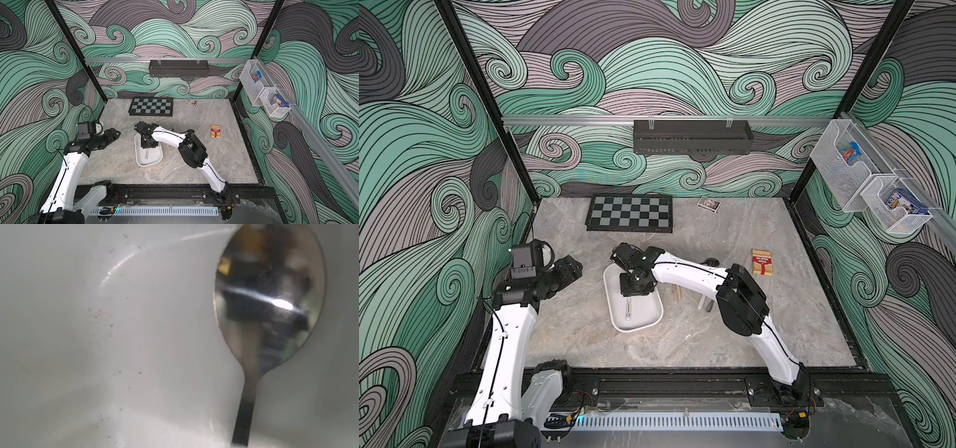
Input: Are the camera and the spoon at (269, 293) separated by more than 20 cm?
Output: No
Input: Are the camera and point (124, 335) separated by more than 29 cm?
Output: No
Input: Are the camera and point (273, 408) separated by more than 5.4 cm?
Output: Yes
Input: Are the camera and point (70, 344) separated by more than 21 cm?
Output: No
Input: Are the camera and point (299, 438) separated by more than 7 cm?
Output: Yes
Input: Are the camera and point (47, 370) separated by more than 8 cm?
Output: Yes
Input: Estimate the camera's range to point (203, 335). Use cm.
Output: 10.6 cm
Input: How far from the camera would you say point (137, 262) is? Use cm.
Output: 10.9 cm
